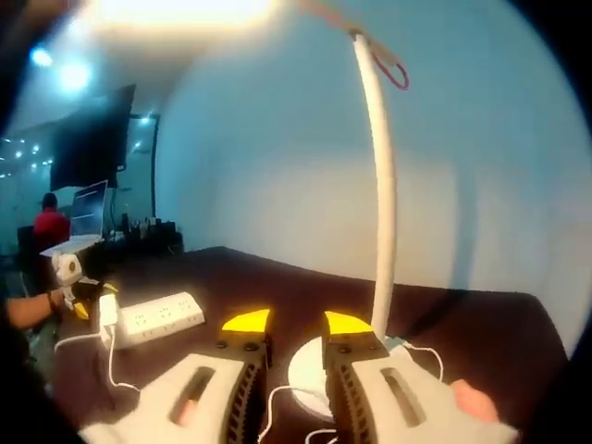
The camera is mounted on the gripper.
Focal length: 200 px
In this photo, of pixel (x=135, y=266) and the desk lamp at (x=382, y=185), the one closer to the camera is the desk lamp at (x=382, y=185).
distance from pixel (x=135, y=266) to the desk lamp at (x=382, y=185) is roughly 81.7 cm
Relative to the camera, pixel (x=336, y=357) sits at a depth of 6.5 cm.
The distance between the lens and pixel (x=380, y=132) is 15.0 cm.
